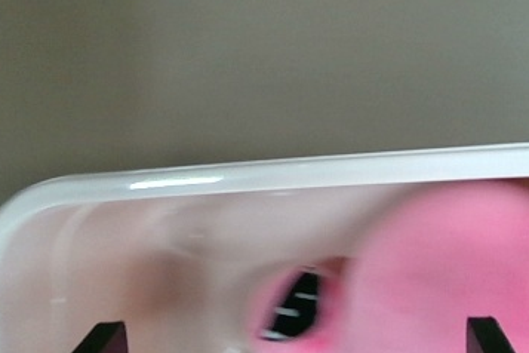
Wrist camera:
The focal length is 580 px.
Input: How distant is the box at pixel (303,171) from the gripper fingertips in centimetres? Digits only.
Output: 10.2
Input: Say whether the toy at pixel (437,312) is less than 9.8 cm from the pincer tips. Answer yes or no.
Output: No
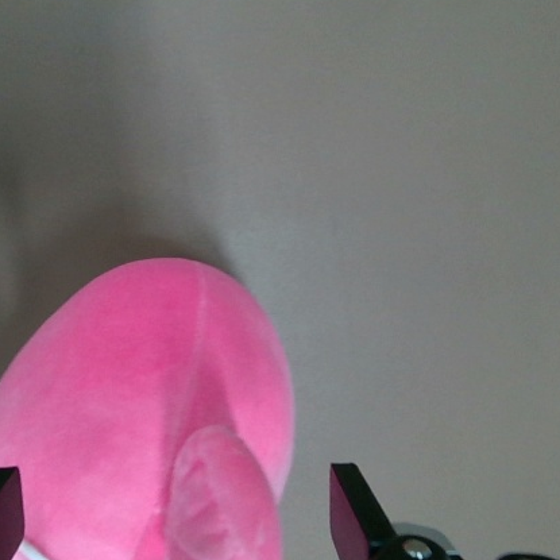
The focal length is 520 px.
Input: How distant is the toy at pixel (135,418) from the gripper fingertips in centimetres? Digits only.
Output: 2.6
